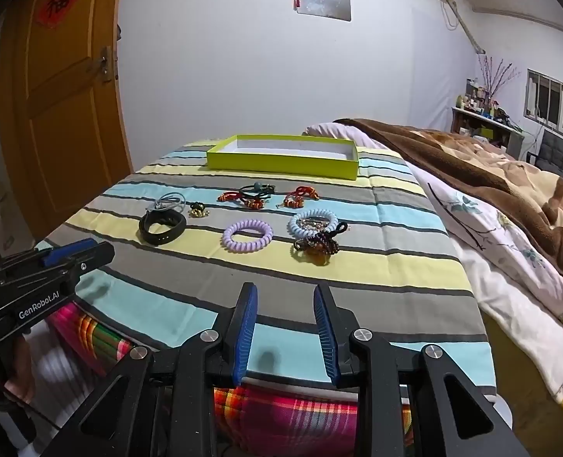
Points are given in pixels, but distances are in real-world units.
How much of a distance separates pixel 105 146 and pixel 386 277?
4.148 ft

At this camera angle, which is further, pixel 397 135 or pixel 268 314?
pixel 397 135

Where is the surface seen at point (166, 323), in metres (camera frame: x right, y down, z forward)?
(-0.090, 0.073, 0.160)

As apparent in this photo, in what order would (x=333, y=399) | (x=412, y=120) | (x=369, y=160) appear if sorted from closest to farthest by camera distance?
(x=333, y=399) < (x=369, y=160) < (x=412, y=120)

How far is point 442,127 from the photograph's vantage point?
1.793 m

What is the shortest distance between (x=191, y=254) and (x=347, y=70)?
5.404 feet

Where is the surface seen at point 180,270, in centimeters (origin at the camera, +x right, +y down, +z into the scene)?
(-9.6, 4.0, 21.1)

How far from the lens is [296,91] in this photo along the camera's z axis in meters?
1.332

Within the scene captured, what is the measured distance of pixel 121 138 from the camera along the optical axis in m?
0.886

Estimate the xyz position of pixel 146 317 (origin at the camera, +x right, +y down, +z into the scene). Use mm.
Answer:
(-110, 72, 162)

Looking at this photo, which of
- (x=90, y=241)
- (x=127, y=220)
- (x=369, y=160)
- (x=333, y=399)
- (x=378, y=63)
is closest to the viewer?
(x=333, y=399)

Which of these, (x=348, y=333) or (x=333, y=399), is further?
(x=333, y=399)

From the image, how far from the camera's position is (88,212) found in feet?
1.022

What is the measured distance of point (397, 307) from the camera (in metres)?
0.171

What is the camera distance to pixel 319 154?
491 millimetres

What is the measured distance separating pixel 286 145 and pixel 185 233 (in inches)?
13.71

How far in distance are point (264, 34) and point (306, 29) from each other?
0.891 feet

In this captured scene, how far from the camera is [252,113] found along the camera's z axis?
52.80 inches

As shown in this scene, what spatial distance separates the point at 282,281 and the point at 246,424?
0.123 metres

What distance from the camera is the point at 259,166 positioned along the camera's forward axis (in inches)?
16.12

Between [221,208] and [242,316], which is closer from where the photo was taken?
[242,316]

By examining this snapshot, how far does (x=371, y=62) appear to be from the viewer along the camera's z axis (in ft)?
4.310

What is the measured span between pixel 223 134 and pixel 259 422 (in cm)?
147.5
